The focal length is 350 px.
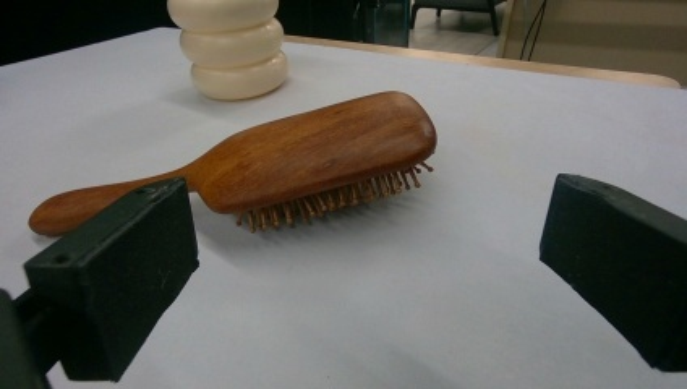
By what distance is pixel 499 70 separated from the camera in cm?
37.3

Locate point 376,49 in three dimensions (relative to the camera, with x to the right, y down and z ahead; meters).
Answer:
(0.051, -0.220, 0.535)

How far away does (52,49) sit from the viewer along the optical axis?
1.106 metres

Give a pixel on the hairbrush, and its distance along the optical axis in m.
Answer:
(324,154), 0.174 m

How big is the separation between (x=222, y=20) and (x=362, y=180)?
9.00 inches

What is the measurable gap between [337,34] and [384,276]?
63.81 inches

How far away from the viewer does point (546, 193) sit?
0.673ft

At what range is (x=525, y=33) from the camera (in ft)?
4.321

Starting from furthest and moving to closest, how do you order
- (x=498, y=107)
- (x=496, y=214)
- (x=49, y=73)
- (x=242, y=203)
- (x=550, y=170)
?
(x=49, y=73)
(x=498, y=107)
(x=550, y=170)
(x=496, y=214)
(x=242, y=203)

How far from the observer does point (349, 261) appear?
0.580ft

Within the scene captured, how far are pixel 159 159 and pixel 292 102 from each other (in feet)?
0.431

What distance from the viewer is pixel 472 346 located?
13.7 cm

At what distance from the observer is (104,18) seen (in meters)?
1.169

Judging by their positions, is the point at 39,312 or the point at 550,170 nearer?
the point at 39,312

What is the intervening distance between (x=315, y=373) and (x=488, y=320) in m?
0.073

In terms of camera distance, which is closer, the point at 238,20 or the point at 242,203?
the point at 242,203

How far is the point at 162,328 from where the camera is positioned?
0.507ft

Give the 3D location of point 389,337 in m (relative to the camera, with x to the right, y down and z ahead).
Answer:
(0.019, 0.058, 0.142)
